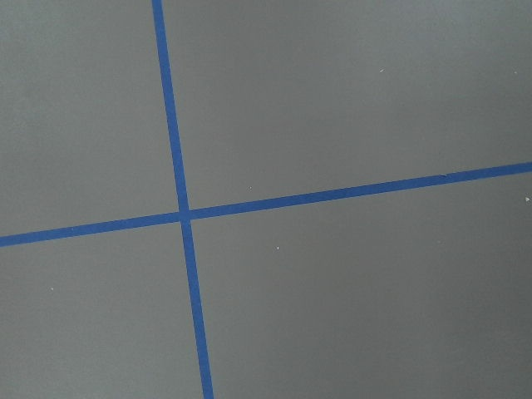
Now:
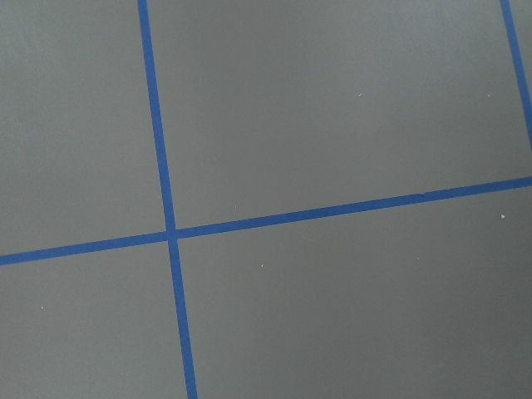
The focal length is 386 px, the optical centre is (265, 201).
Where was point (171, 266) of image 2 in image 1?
[184, 248]
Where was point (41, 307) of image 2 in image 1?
[51, 288]
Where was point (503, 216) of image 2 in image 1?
[527, 199]
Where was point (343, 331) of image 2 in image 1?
[361, 315]
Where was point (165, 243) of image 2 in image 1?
[178, 223]
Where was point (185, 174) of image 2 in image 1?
[199, 153]
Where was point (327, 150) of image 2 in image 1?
[347, 128]
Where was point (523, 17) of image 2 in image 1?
out of view
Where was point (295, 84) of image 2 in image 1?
[314, 58]
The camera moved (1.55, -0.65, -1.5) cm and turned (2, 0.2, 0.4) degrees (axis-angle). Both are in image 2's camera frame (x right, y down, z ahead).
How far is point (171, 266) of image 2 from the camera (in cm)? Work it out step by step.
Match in image 1: (184, 248)
Lens distortion: small
With the camera's turn undone = (184, 248) rotated by (-2, -0.2, -0.4) degrees = (183, 262)
Disparity in x = 183 - 171 = 12 px
Pixels from centre = 183 - 265 = -82 px
Depth = (focal length * move right - pixels from centre * move ahead) / disparity = (386 * 1.55 - (-82) * (-1.5)) / 12 = (598.3 - 123) / 12 = 475.3 / 12 = 39.6 cm
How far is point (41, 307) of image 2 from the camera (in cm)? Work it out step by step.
Match in image 1: (51, 288)
Lens distortion: small
With the camera's turn undone = (51, 288) rotated by (-2, -0.2, -0.4) degrees = (48, 304)
Disparity in x = 48 - 41 = 7 px, too small to triangulate
Depth ~ 39.9 cm
